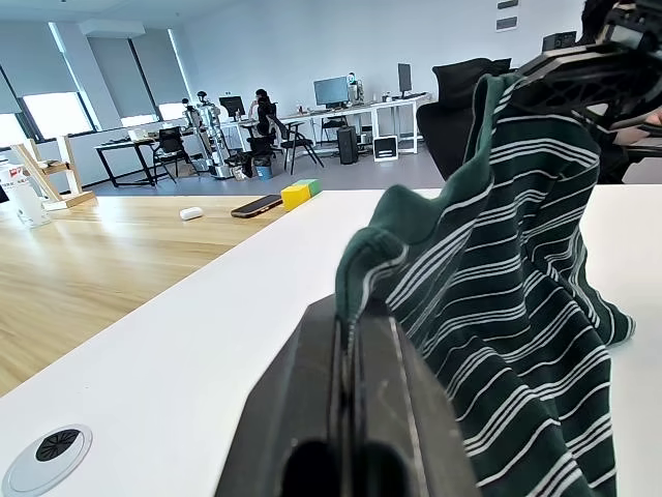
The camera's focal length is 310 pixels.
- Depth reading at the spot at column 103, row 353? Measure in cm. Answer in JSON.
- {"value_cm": 33.9}
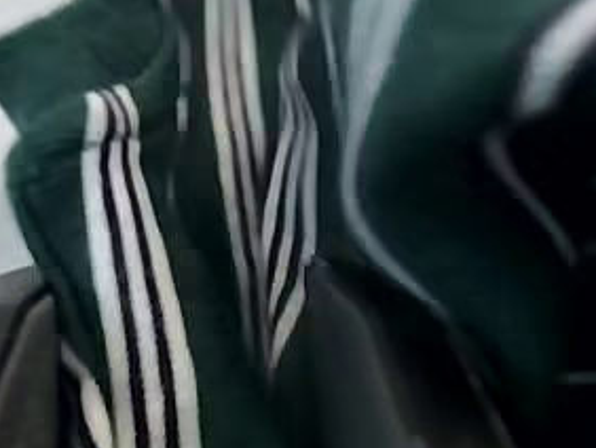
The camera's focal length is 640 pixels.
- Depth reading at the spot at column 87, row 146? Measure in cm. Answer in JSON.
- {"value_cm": 9.2}
